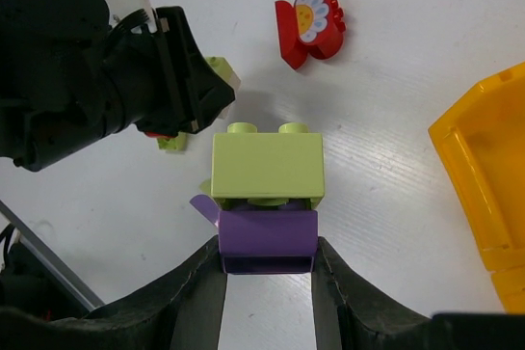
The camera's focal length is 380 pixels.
which is tinier in reality, the red flower lego @ 310,26 or the purple lego @ 261,242? purple lego
Determine whether the red flower lego @ 310,26 is down or up from the yellow-green brick @ 257,166 in the image. up
Considering only the vertical axis of the image, is the purple lego @ 261,242 down or up from the yellow-green brick @ 257,166? down
With the camera as the reference point, is the red flower lego @ 310,26 closer or farther than the purple lego @ 261,242? farther
Suppose the yellow-green brick @ 257,166 doesn't move. Would the red flower lego @ 310,26 have to travel farther from the camera or closer to the camera to reach it? closer
